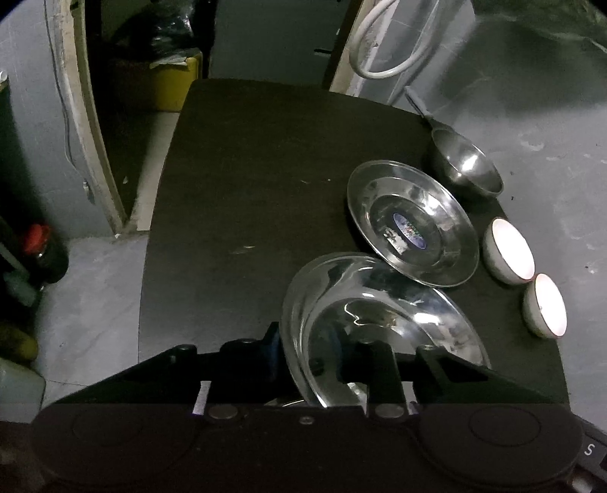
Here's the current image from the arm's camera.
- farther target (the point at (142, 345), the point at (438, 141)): the point at (438, 141)
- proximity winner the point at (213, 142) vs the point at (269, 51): the point at (213, 142)
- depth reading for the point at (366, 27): 38.1 cm
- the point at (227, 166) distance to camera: 25.7 cm
